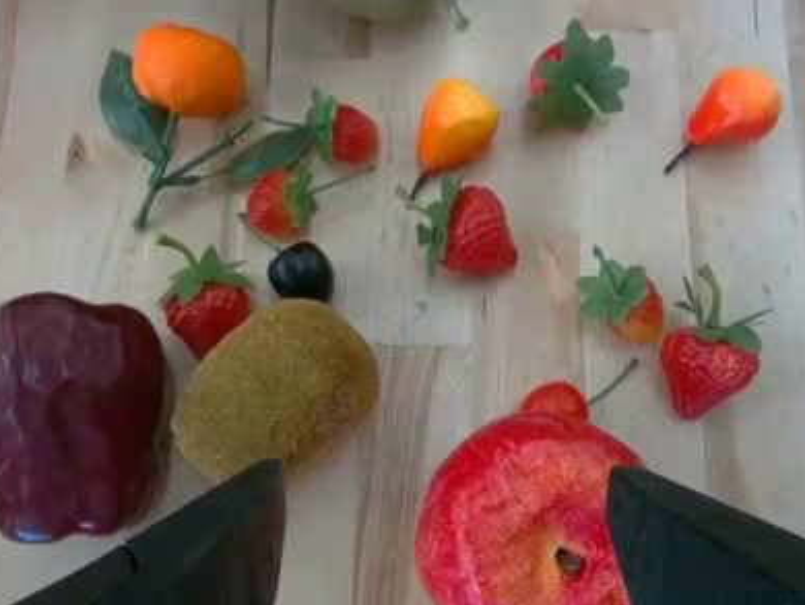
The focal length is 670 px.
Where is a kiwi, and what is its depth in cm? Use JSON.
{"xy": [275, 387], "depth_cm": 21.1}
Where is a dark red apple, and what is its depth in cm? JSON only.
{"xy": [62, 411], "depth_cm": 20.7}
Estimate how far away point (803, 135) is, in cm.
27.1
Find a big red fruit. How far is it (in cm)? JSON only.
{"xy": [527, 544], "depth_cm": 18.3}
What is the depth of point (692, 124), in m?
0.27
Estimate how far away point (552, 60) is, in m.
0.26
